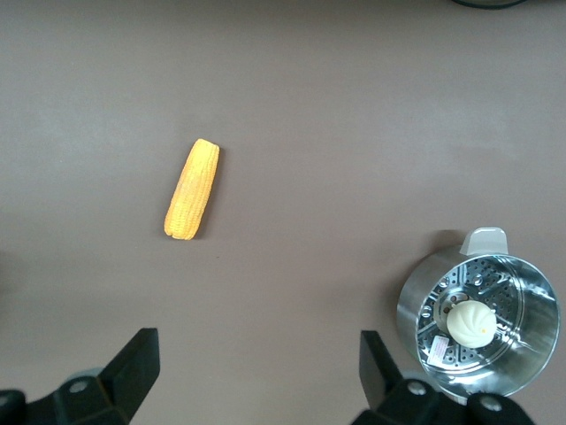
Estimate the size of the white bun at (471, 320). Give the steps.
Real span ≈ 7.9 cm
Edges: (471, 300), (471, 348)
Apparent span = 348 − 300 = 48 px
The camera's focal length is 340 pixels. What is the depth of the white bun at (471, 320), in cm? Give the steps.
Distance from the camera = focal length × real span ÷ apparent span = 340 × 7.9 ÷ 48 = 56.0 cm
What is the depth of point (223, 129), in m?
0.54
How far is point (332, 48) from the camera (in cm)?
53.7
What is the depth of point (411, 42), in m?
0.55
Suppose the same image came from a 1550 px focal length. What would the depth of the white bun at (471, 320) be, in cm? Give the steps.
Distance from the camera = focal length × real span ÷ apparent span = 1550 × 7.9 ÷ 48 = 255.1 cm
